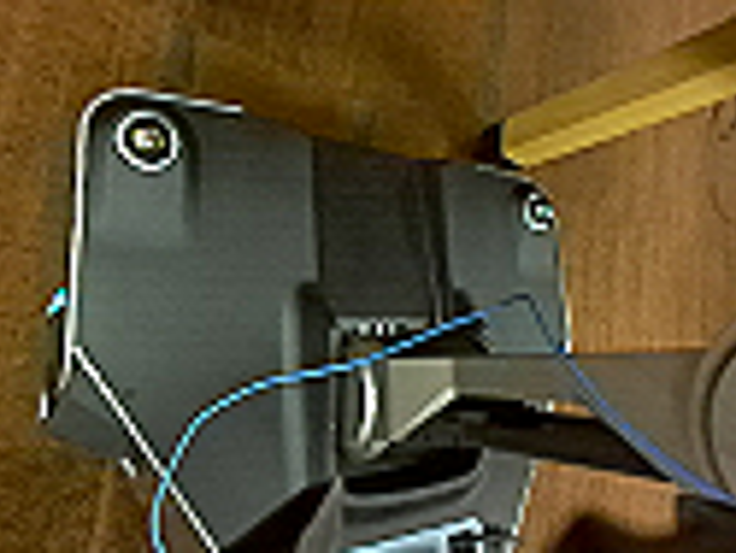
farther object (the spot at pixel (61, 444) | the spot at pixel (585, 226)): the spot at pixel (585, 226)
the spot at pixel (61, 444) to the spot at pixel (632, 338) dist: 49.3 inches
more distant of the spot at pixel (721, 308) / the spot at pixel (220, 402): the spot at pixel (721, 308)
